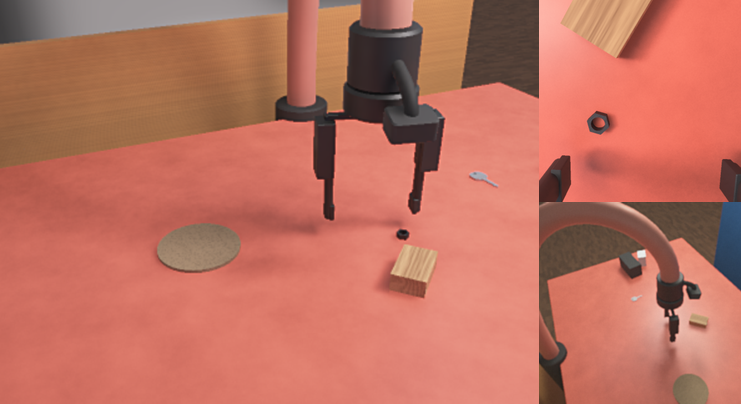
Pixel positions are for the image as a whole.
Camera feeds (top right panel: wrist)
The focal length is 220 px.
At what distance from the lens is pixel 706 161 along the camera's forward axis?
0.512 ft

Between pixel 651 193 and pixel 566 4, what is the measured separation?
13.8 centimetres

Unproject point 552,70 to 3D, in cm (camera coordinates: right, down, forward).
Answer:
(-5.6, -2.0, 13.9)

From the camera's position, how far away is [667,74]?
0.14 meters

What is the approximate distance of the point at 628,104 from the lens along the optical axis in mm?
146

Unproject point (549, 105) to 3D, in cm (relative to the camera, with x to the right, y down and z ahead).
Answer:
(-6.0, 0.3, 14.4)

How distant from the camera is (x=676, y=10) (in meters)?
0.14

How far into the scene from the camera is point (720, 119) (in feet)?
0.49

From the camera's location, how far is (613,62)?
0.459ft

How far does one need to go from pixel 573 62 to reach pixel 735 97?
4.21 inches

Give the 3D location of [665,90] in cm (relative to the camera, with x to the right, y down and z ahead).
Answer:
(1.6, -0.7, 14.5)

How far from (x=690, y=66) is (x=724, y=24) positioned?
32mm

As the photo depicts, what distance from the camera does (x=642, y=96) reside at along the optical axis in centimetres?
14.5

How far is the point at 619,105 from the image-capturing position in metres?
0.15

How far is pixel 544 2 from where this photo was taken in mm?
131
